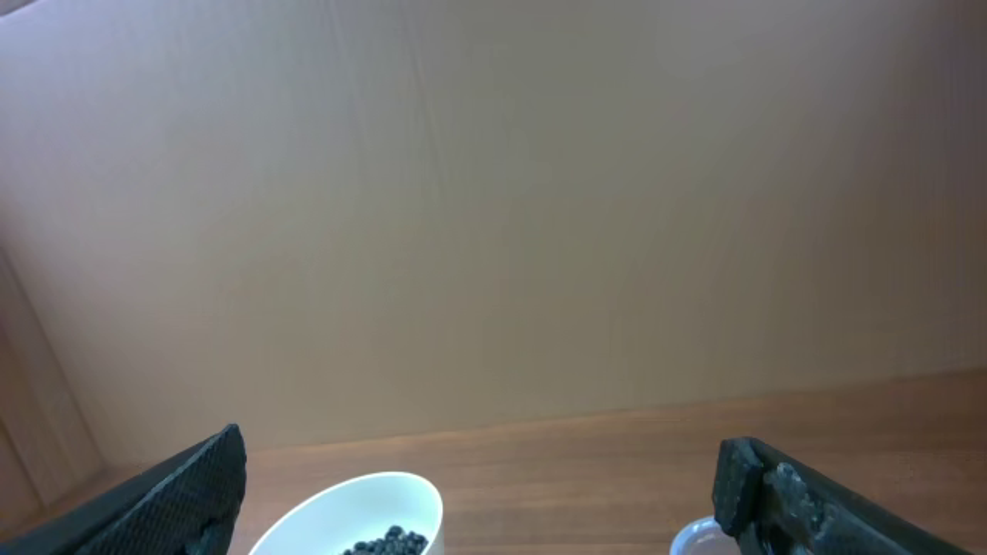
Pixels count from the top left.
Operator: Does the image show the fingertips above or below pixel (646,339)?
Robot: In the image, the fingertips are below pixel (646,339).
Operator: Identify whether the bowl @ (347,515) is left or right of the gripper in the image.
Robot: Easy: left.
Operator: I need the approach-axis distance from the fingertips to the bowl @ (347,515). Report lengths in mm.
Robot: 265 mm along the approach axis.
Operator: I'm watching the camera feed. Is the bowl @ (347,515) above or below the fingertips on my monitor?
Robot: In the image, the bowl @ (347,515) is below the fingertips.
